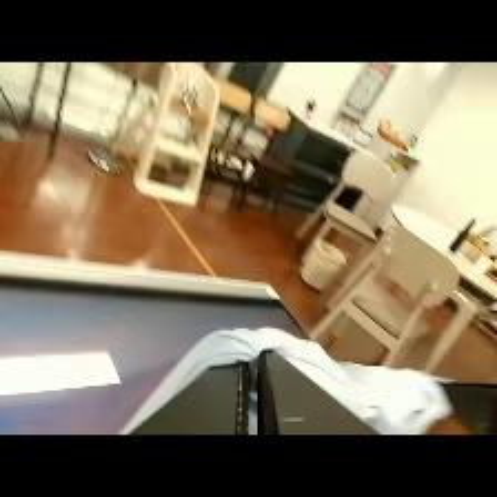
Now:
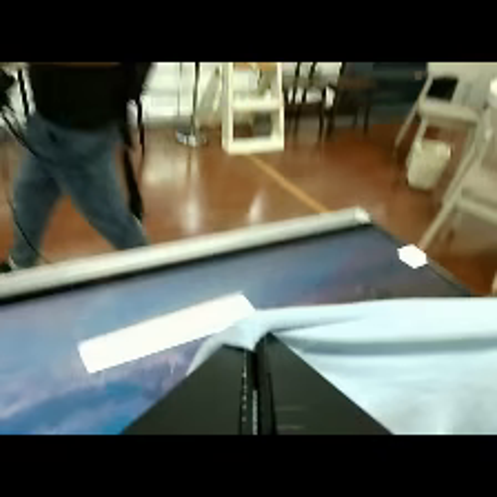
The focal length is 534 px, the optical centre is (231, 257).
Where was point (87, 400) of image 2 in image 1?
out of view
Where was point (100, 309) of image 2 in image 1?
out of view
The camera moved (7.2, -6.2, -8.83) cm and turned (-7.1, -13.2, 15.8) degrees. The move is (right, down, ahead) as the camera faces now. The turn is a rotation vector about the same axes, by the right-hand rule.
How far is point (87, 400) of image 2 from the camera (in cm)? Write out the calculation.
Same point in image 1: out of view, so can't triangulate
Depth by eye ≈ 91.3 cm
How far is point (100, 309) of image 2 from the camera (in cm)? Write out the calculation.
Same point in image 1: out of view, so can't triangulate
Depth by eye ≈ 112.6 cm
